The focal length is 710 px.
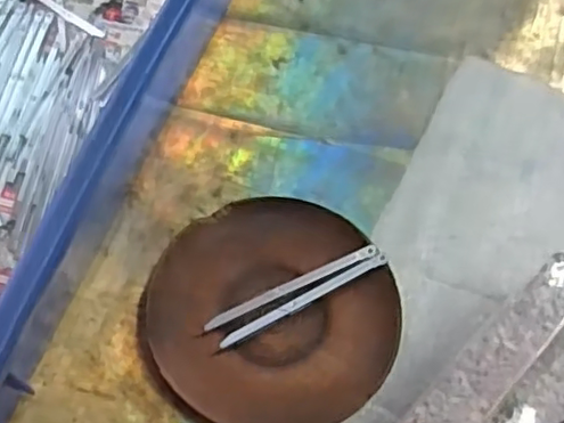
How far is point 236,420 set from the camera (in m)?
0.306

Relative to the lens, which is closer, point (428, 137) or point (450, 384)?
point (450, 384)

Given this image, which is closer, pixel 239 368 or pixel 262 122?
pixel 239 368

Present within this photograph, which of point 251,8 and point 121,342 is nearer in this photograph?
point 121,342

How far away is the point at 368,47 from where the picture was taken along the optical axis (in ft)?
1.404

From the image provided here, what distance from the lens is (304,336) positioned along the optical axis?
337 millimetres

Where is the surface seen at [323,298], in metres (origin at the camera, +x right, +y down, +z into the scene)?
(0.020, 0.042, 0.346)

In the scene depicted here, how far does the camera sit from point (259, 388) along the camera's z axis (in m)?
0.318

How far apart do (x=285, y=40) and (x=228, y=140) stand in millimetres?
79

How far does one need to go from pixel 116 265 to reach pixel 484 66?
0.768ft

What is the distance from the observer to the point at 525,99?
0.406m

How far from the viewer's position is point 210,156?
387 mm

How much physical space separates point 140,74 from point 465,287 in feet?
0.609

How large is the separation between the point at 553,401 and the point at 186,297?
163 mm

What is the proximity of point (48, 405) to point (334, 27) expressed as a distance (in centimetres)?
26.9

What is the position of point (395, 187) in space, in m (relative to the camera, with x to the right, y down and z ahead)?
(0.060, -0.012, 0.379)

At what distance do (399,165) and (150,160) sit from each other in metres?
0.135

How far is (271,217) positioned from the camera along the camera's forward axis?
35.9 centimetres

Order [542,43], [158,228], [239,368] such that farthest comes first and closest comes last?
[542,43] → [158,228] → [239,368]

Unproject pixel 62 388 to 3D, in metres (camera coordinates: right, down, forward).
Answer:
(-0.104, 0.084, 0.326)

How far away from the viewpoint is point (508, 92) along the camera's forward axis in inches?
16.09

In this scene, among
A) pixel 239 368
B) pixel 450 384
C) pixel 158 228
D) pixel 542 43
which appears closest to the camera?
pixel 450 384

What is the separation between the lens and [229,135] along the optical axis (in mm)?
393
